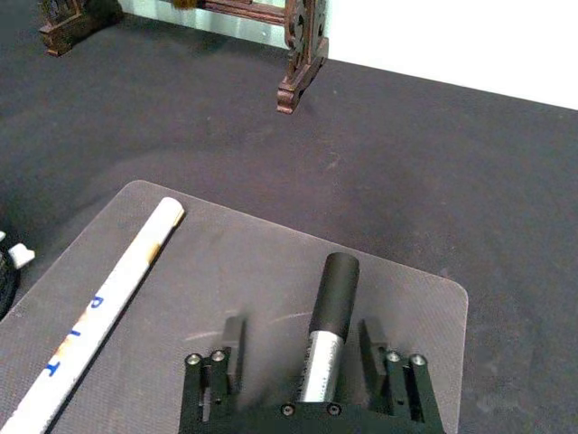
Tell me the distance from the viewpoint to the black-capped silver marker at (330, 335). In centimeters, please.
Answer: 15.7 cm
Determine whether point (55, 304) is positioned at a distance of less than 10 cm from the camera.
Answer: No
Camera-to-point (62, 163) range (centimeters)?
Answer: 25.9 cm
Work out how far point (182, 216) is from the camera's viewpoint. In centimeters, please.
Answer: 22.5 cm
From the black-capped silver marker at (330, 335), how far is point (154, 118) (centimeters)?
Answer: 22.9 cm
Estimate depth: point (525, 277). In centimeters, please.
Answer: 20.2 cm
